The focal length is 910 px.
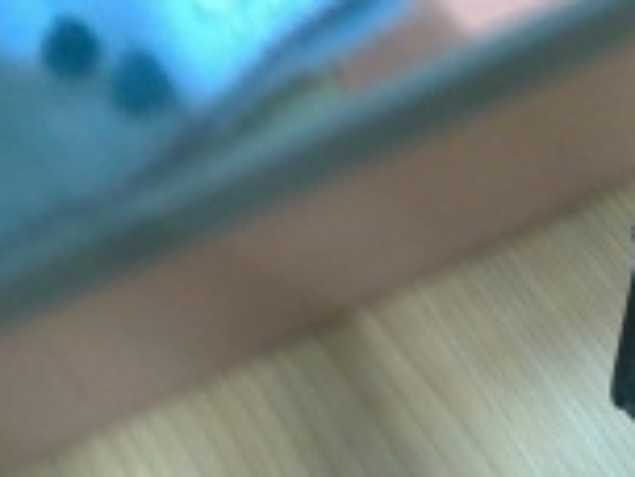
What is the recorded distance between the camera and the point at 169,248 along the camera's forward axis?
153 mm

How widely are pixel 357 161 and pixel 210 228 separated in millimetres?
27

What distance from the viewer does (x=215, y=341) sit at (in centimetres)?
20.2

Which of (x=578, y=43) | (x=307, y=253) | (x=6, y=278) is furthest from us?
(x=307, y=253)

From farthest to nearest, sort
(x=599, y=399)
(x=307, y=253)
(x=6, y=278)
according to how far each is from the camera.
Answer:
(x=599, y=399) → (x=307, y=253) → (x=6, y=278)

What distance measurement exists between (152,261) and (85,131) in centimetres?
3.9

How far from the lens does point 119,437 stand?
0.712 feet

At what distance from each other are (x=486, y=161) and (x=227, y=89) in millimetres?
54

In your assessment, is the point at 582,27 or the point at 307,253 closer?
the point at 582,27

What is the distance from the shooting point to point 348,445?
0.211 metres

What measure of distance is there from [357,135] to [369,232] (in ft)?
0.136

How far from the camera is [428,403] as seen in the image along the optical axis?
0.215 meters

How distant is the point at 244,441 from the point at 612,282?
9.5cm

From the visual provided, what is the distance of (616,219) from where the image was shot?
0.235 meters

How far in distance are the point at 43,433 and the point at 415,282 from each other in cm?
9.6

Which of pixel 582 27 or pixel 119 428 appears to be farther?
pixel 119 428

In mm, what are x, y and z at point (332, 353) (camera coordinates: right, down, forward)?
(3, 28, 223)

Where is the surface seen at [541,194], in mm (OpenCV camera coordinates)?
(50, -10, 217)

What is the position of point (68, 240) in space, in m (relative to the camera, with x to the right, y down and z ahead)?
(-0.040, 0.000, 0.142)

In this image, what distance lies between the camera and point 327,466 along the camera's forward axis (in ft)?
0.686

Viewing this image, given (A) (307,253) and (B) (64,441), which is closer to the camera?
(A) (307,253)

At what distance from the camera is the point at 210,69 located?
0.591 feet

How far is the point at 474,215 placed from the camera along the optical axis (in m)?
0.210
